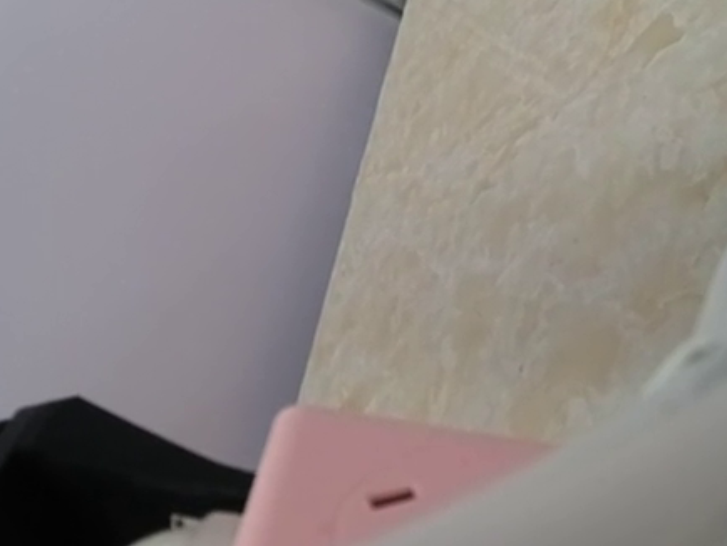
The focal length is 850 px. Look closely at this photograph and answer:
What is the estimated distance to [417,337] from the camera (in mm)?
544

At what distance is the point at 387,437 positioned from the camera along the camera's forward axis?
13.9 centimetres

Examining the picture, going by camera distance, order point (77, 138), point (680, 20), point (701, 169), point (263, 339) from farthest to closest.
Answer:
point (263, 339) → point (77, 138) → point (680, 20) → point (701, 169)

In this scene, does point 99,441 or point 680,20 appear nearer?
point 99,441

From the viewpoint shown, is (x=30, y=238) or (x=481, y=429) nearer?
(x=481, y=429)

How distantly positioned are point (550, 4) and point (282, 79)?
283 millimetres

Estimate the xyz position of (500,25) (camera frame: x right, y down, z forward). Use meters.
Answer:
(0.097, -0.176, 0.591)

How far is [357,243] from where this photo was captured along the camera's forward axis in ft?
2.214

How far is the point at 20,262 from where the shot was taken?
2.055 ft

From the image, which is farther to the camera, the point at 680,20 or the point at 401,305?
the point at 401,305

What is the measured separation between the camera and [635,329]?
0.378 m

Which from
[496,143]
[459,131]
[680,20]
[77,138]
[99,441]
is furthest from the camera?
[77,138]

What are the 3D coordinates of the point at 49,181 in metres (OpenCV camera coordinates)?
(-0.245, -0.071, 0.643)

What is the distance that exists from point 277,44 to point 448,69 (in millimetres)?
187

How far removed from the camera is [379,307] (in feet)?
1.985

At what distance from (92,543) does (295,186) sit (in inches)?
22.47

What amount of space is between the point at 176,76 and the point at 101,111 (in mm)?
73

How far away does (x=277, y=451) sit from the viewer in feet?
0.452

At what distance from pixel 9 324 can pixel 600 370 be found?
44.1 cm

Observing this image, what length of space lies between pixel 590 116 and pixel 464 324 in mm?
141

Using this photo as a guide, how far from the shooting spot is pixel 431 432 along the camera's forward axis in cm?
14.1

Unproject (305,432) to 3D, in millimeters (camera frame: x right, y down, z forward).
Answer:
(-10, 26, 139)

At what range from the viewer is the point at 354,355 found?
61.2cm
